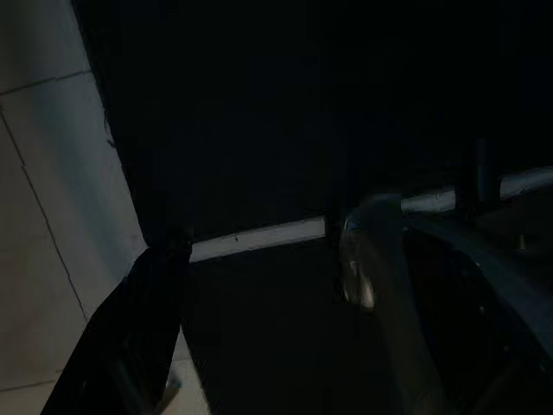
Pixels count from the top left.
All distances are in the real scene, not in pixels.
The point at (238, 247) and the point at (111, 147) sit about 0.26 metres from each other.
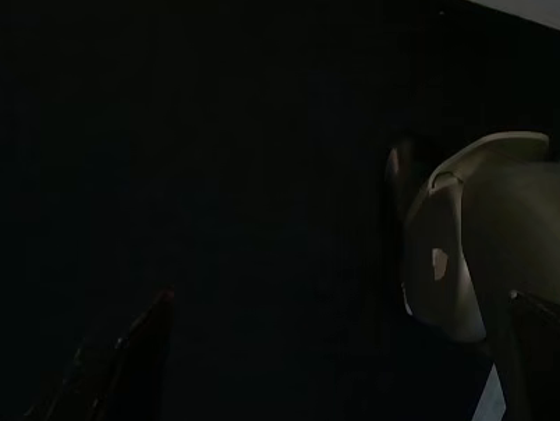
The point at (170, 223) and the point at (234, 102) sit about 0.14 metres from each other.
